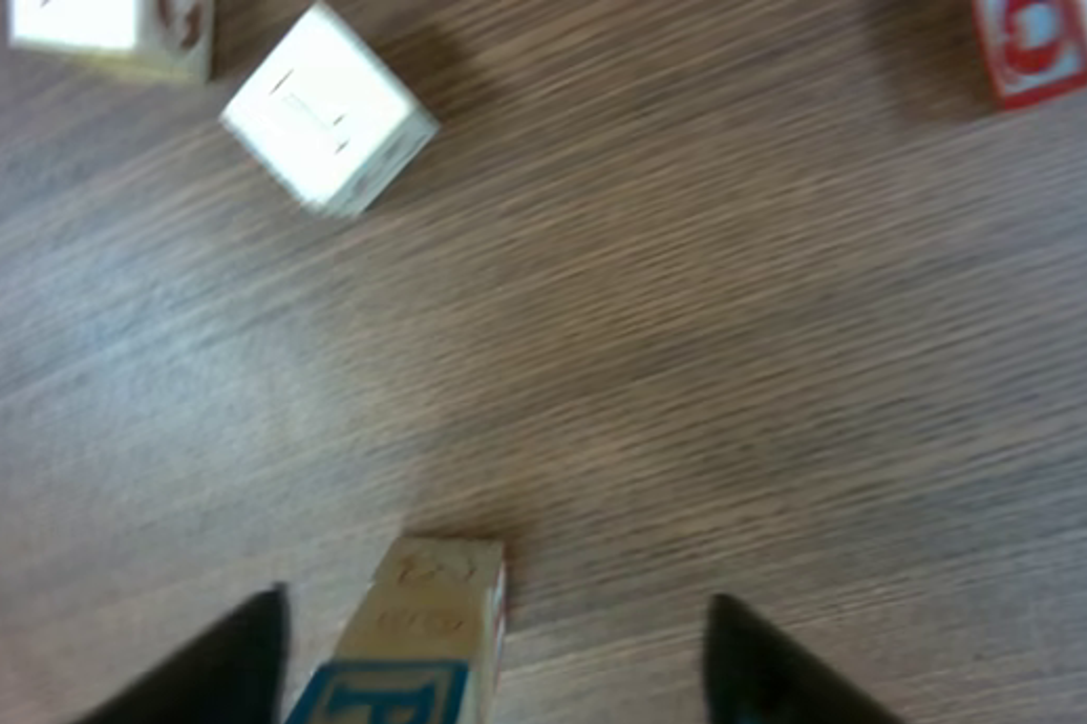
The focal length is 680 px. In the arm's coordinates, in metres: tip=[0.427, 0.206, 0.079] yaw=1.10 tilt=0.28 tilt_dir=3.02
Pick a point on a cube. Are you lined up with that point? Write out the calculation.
Cube: pixel (330, 122)
Spot straight below the gripper: (528, 452)
Offset right in the image: about -0.041 m
Offset up in the image: about 0.079 m
Image right, in the arm's axes = (cos(yaw), sin(yaw)) = (cos(1.10), sin(1.10)) = (0.454, 0.891)
Image up, in the arm's axes = (-sin(yaw), cos(yaw)) = (-0.891, 0.454)
Move = offset right * image right + offset up * image up = -0.041 * (0.454, 0.891) + 0.079 * (-0.891, 0.454) = (-0.089, -0.001) m
Goal = tip + move = (0.427, 0.206) + (-0.089, -0.001) = (0.338, 0.205) m
Distance to move = sqrt((-0.089)^2 + (-0.001)^2) = 0.089 m
Lined up (within 0.02 m)? 0.089 >= 0.02, so no
